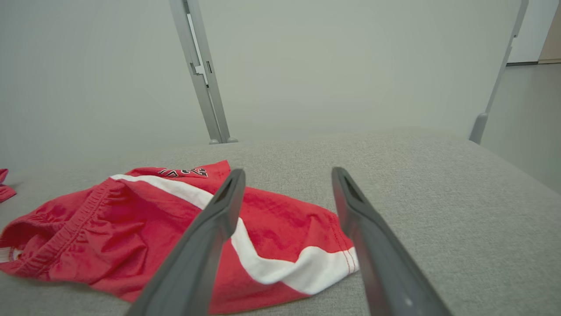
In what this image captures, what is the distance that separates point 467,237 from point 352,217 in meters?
0.221

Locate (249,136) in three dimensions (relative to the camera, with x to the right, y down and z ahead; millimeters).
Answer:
(-116, -77, 802)

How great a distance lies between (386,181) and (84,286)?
1.195 ft

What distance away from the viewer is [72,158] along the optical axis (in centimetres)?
82.1

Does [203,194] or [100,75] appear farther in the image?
[100,75]

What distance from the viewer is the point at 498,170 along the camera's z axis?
310 mm

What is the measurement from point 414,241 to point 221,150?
34.6cm

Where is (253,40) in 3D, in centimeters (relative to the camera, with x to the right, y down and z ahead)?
(-8.2, -35.2, 64.6)

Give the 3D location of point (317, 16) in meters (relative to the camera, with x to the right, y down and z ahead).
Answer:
(0.108, -0.408, 0.622)

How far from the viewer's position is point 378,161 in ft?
1.128

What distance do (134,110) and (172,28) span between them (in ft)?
1.012

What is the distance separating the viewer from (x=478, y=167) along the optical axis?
12.56 inches

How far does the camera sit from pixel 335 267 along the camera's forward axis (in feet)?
0.625

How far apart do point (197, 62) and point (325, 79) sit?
41.0 centimetres

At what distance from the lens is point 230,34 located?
2.087 ft

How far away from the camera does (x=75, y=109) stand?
2.382 feet

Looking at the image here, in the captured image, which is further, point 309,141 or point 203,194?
point 309,141

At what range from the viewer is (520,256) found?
0.195 metres

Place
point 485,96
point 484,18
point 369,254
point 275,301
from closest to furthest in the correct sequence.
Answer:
point 369,254, point 275,301, point 484,18, point 485,96

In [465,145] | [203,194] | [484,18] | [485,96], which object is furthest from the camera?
[485,96]

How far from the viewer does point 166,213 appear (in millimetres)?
219

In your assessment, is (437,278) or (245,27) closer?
(437,278)

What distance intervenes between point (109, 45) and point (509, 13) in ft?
4.033
